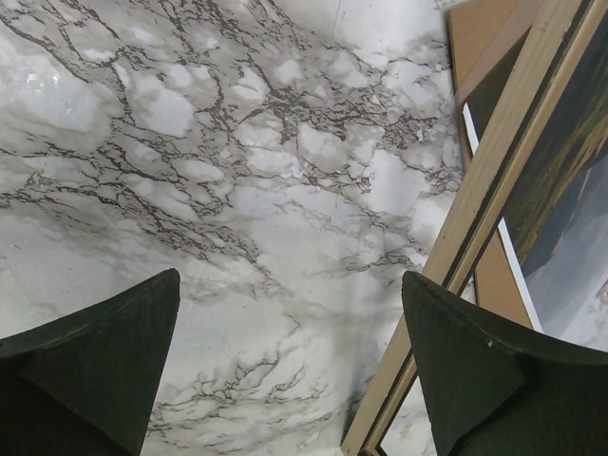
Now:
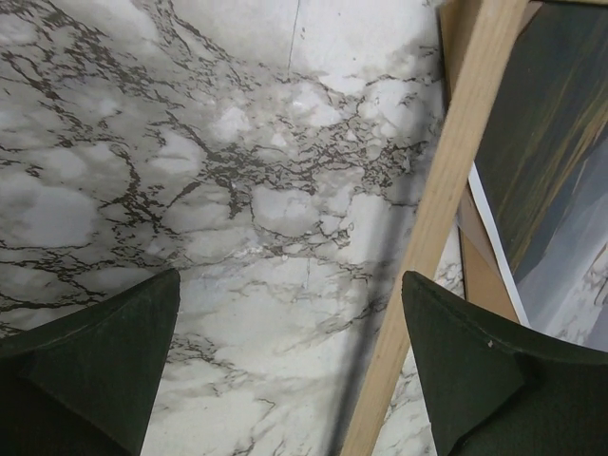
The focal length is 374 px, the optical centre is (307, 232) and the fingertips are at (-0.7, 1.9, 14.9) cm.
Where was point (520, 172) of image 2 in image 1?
[525, 163]
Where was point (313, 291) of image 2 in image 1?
[338, 225]
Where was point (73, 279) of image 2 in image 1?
[170, 162]
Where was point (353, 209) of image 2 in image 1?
[375, 161]
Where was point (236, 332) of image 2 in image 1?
[275, 243]
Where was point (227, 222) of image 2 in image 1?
[278, 146]
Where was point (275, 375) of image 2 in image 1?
[302, 296]
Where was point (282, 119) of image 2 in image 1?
[324, 75]
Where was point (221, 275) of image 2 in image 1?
[270, 189]
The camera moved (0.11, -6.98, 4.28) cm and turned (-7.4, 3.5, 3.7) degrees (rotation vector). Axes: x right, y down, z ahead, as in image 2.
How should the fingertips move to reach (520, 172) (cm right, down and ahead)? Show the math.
Same point in image 1: (525, 163)
Lens distortion: small
Without the rotation = (525, 163) rotated by (7.4, -3.5, -3.7) degrees = (496, 101)
Parallax in y = 101 − 172 = -71 px
Pixels from centre = 101 − 232 = -131 px
Depth = (focal length × move down − pixels from centre × move ahead) ÷ parallax = (374 × (-6.98) − (-131) × 4.28) ÷ (-71) = (-2610.52 − (-560.68)) ÷ (-71) = -2049.84 ÷ (-71) = 28.9 cm
Right of the camera ≈ 16.7 cm
Down from the camera ≈ -4.7 cm
From the fingertips = (right, down, depth) − fingertips = (16.7, -4.7, 28.9) − (-0.7, 1.9, 14.9) = (17.4, -6.6, 14.0) cm
Is that point where the fingertips would close? no
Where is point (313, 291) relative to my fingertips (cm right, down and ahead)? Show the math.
Same point in image 1: (338, 225)
Lens distortion: small
Without the rotation = (338, 225) rotated by (7.4, -3.5, -3.7) degrees = (313, 175)
Parallax in y = 175 − 291 = -116 px
Pixels from centre = 175 − 232 = -57 px
Depth = (focal length × move down − pixels from centre × move ahead) ÷ parallax = (374 × (-6.98) − (-57) × 4.28) ÷ (-116) = (-2610.52 − (-243.96)) ÷ (-116) = -2366.56 ÷ (-116) = 20.4 cm
Right of the camera = (x − centre x) × depth ÷ focal length = (313 − 307) × 20.4 ÷ 374 = 0.3 cm
Down from the camera = (y − centre y) × depth ÷ focal length = (291 − 232) × 20.4 ÷ 374 = 3.2 cm
From the fingertips = (right, down, depth) − fingertips = (0.3, 3.2, 20.4) − (-0.7, 1.9, 14.9) = (1.0, 1.3, 5.5) cm
Is that point where the fingertips would close? no
